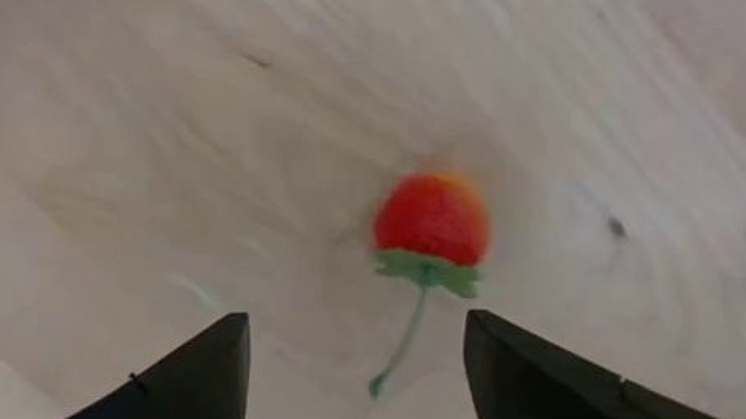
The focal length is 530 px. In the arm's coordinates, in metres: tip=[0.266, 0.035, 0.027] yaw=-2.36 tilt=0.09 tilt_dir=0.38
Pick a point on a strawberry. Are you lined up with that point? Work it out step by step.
Strawberry: at (431, 220)
Going straight down, the gripper lands at: (354, 266)
Error right in the picture ≈ 0.018 m
Error up in the picture ≈ 0.016 m
Picture right, in the arm's axes = (cos(yaw), sin(yaw)) = (cos(-2.36), sin(-2.36)) = (-0.710, -0.704)
Picture up, in the arm's axes = (-sin(yaw), cos(yaw)) = (0.704, -0.710)
Move = error right × picture right + error up × picture up = 0.018 × (-0.710, -0.704) + 0.016 × (0.704, -0.710) = (-0.002, -0.024) m
New position = tip + move = (0.266, 0.035) + (-0.002, -0.024) = (0.264, 0.011) m
Length of the move = √((-0.002)² + (-0.024)²) = 0.024 m
Lined up (within 0.02 m)? 0.024 ≥ 0.02, so no
